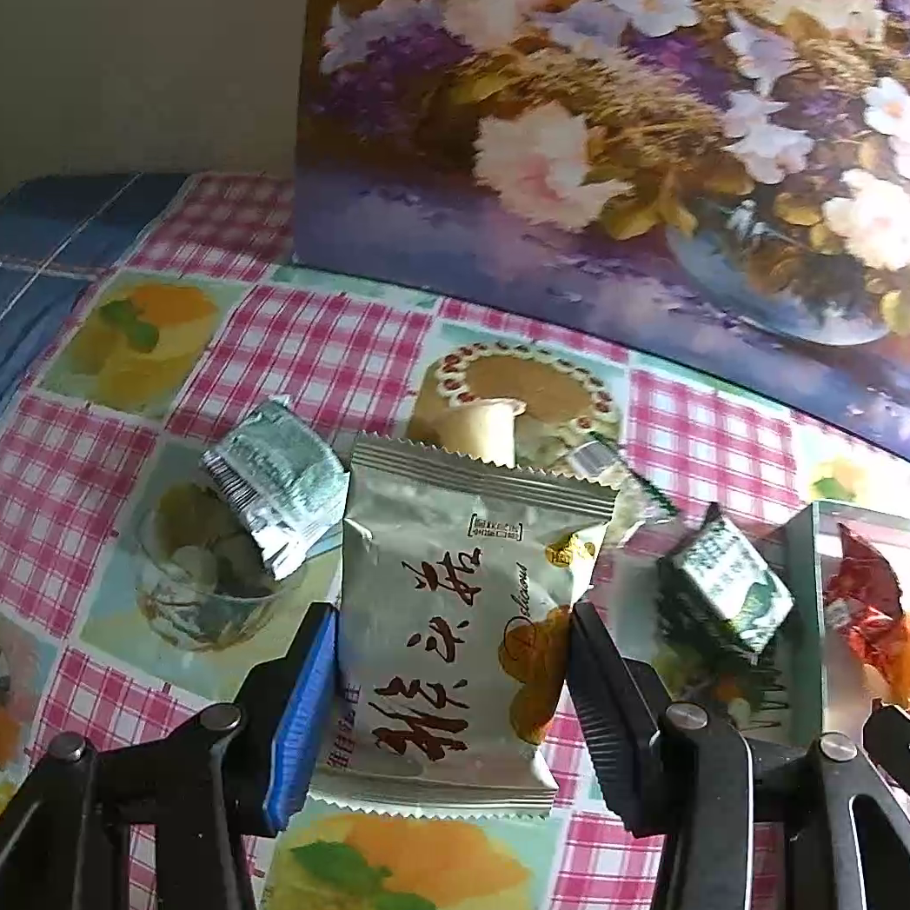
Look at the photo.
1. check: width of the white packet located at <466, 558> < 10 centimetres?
yes
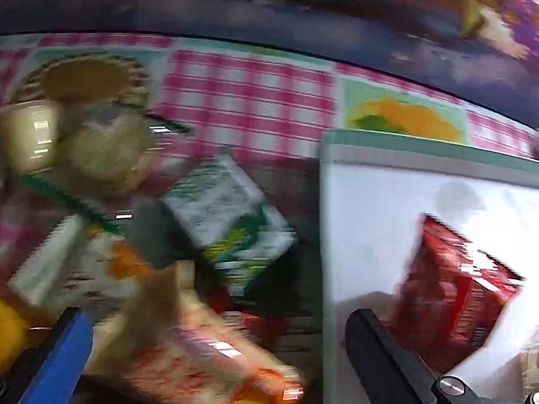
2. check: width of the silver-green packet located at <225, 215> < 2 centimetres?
no
